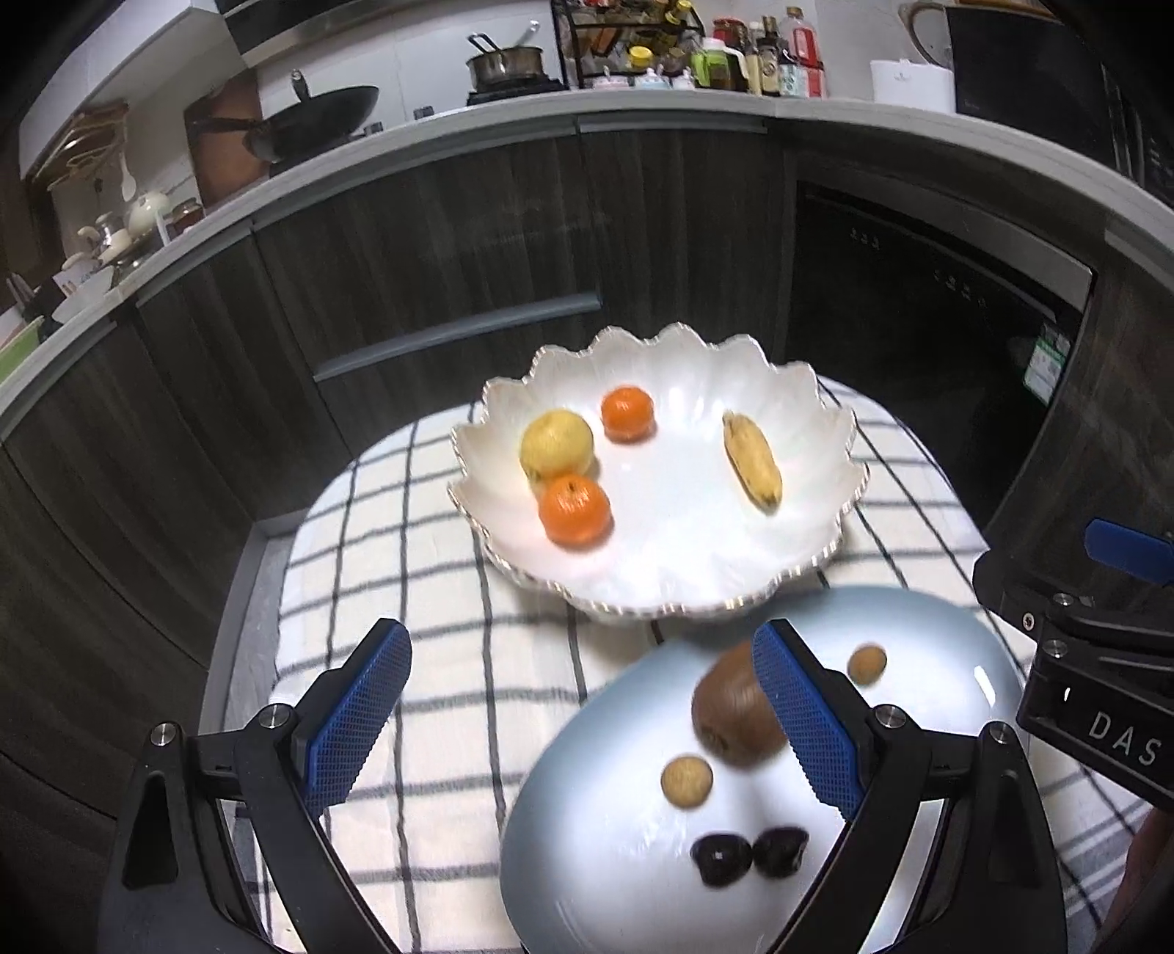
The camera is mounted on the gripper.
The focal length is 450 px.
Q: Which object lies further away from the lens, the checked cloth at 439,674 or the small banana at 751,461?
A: the small banana
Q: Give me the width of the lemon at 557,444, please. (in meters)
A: around 0.054 m
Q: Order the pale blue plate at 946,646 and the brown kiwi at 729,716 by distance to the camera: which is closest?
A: the brown kiwi
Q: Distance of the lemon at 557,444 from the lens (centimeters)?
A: around 31.2 cm
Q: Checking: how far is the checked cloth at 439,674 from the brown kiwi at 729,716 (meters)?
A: around 0.176 m
